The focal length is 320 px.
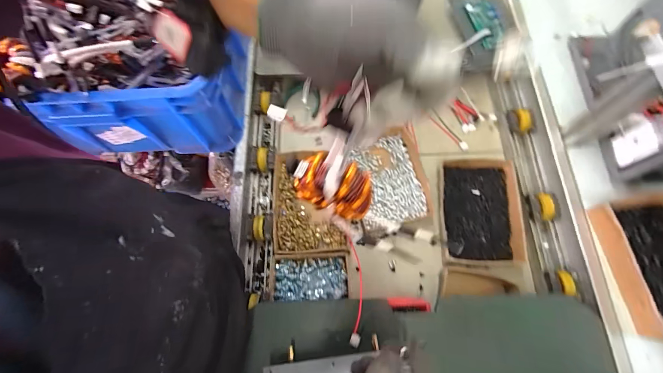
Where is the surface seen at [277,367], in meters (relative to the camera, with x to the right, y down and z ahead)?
(-0.076, 0.254, 0.446)

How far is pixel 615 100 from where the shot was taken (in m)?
0.522

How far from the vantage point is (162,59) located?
59.9 centimetres

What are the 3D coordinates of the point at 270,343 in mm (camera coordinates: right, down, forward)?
(-101, 261, 530)

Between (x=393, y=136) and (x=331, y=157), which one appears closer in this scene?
(x=331, y=157)

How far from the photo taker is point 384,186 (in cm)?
68.1

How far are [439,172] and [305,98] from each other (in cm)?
33.6

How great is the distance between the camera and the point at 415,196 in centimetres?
66.7

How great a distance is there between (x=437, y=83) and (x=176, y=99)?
1.378ft

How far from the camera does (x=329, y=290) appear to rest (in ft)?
1.914

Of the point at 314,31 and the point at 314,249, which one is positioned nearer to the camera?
the point at 314,31

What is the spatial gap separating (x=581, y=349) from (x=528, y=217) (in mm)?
240

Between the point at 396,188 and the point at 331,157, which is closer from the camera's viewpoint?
the point at 331,157

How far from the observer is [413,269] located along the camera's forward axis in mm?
637

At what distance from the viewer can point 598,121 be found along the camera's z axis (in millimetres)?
575

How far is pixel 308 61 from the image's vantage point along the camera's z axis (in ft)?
0.746

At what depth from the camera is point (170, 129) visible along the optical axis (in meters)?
0.573

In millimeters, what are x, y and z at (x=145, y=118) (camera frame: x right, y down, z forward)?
(-310, -114, 530)

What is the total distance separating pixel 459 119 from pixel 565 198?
0.270m

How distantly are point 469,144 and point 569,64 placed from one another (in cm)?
27.0

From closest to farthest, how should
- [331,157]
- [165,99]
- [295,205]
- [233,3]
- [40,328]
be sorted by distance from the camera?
1. [40,328]
2. [233,3]
3. [331,157]
4. [165,99]
5. [295,205]

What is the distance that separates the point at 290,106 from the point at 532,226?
23.05 inches

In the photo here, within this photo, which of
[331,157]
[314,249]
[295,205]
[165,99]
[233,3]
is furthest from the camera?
[295,205]
